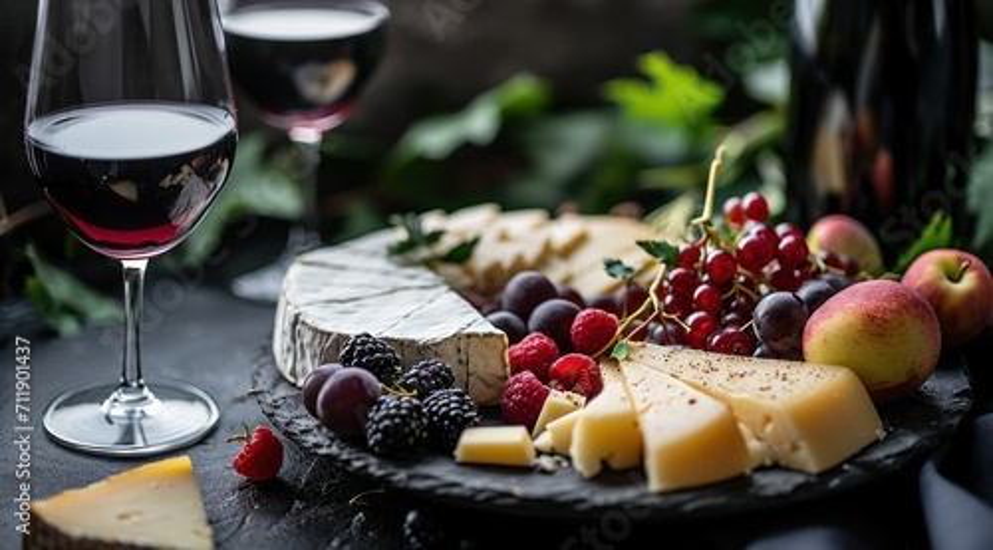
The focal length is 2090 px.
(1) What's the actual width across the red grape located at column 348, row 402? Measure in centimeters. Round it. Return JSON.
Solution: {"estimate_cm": 3}
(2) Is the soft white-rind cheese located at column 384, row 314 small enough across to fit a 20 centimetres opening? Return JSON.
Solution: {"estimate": true}
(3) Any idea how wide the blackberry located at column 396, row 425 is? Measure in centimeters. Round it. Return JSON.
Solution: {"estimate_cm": 2}
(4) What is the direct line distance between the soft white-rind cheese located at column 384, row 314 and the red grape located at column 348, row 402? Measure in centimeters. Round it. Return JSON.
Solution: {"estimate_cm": 9}
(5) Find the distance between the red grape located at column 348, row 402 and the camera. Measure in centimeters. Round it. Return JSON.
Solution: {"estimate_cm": 80}
